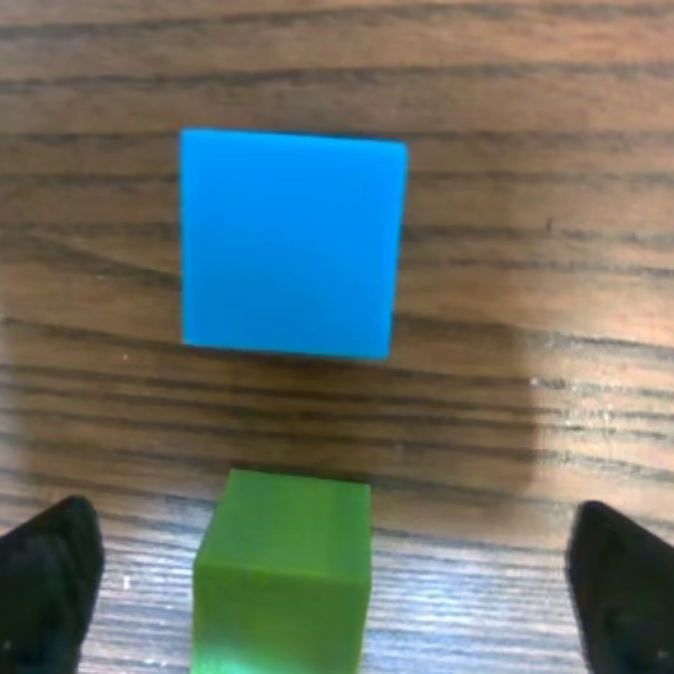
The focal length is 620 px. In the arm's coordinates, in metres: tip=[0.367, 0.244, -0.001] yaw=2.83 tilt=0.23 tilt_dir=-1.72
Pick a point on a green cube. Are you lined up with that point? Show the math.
Green cube: at (281, 579)
Where the gripper would land: (332, 531)
Offset right in the picture ≈ -0.006 m
Offset up in the picture ≈ -0.001 m
Picture right, in the arm's axes = (cos(yaw), sin(yaw)) = (cos(2.83), sin(2.83)) = (-0.952, 0.307)
Picture up, in the arm's axes = (-sin(yaw), cos(yaw)) = (-0.307, -0.952)
Move = offset right * picture right + offset up * picture up = -0.006 * (-0.952, 0.307) + (-0.001) * (-0.307, -0.952) = (0.006, -0.001) m
Target = tip + move = (0.367, 0.244) + (0.006, -0.001) = (0.373, 0.243) m
Distance to move = sqrt(0.006^2 + (-0.001)^2) = 0.006 m
Lined up (within 0.02 m)? 0.006 < 0.02, so yes
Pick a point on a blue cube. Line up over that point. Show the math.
Blue cube: at (293, 197)
Where the gripper would land: (332, 531)
Offset right in the picture ≈ -0.005 m
Offset up in the picture ≈ 0.053 m
Picture right, in the arm's axes = (cos(yaw), sin(yaw)) = (cos(2.83), sin(2.83)) = (-0.952, 0.307)
Picture up, in the arm's axes = (-sin(yaw), cos(yaw)) = (-0.307, -0.952)
Move = offset right * picture right + offset up * picture up = -0.005 * (-0.952, 0.307) + 0.053 * (-0.307, -0.952) = (-0.012, -0.052) m
Target = tip + move = (0.367, 0.244) + (-0.012, -0.052) = (0.355, 0.192) m
Distance to move = sqrt((-0.012)^2 + (-0.052)^2) = 0.053 m
Lined up before moving (within 0.02 m)? 0.053 >= 0.02, so no
